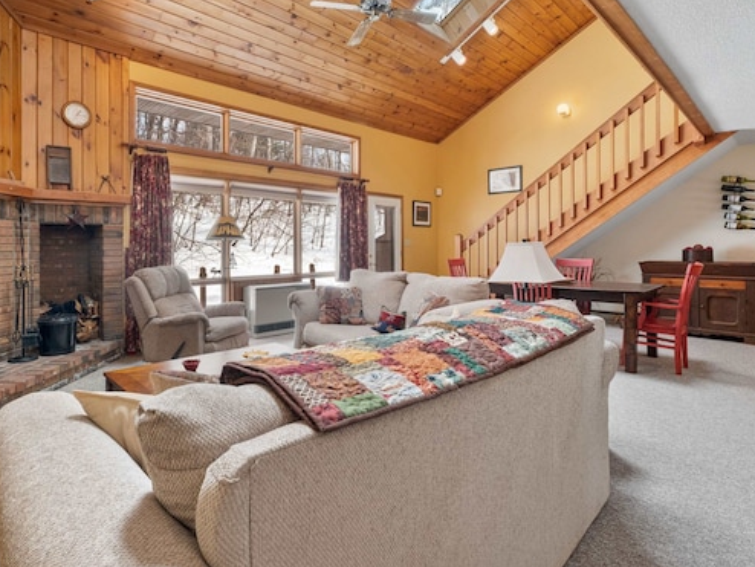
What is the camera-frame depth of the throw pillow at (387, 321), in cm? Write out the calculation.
Opposite edges: (372, 327), (405, 327)
Real span across the line of sight ≈ 27.0 cm
Apparent span = 405 - 372 = 33 px
Focal length ≈ 460 px
Distance from the camera = focal length * real span / apparent span = 460 * 27.0 / 33 = 376.4 cm
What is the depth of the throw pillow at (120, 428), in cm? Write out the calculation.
Opposite edges: (145, 394), (145, 470)
Real span across the line of sight ≈ 19.4 cm
Apparent span = 470 - 394 = 76 px
Distance from the camera = focal length * real span / apparent span = 460 * 19.4 / 76 = 117.4 cm
